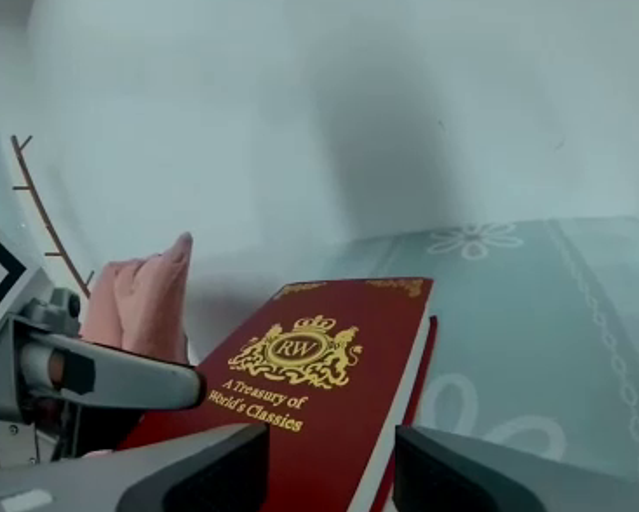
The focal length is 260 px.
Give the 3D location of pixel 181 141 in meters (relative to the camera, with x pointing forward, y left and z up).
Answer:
(0.711, 0.392, 0.335)

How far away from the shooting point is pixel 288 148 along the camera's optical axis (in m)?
0.57

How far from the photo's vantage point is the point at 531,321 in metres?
0.24

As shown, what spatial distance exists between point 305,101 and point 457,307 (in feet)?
1.56

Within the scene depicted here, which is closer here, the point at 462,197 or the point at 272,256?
the point at 462,197

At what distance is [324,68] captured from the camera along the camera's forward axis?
0.47 meters

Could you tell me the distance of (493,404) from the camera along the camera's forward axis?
0.18 meters

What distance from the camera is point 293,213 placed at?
2.080 feet

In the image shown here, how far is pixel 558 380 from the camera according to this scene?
0.17 m

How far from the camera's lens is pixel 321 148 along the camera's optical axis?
540mm

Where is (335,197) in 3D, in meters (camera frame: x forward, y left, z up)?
(0.571, -0.033, 0.126)

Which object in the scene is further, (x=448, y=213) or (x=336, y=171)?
(x=336, y=171)

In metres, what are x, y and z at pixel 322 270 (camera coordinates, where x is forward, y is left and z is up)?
(0.521, -0.007, -0.029)

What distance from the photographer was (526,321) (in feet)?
0.79

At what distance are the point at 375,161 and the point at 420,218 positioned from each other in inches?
5.56

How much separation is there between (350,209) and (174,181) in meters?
0.58

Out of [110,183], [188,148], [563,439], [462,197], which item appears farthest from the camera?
[110,183]

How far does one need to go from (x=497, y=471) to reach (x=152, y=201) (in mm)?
1093

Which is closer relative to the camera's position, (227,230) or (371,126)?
(371,126)

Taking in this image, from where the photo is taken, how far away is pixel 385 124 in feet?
1.52

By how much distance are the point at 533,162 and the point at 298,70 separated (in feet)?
1.52

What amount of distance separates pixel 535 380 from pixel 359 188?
45.1 cm

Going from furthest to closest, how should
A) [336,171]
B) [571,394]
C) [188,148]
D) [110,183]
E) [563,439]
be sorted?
[110,183] > [188,148] > [336,171] > [571,394] > [563,439]
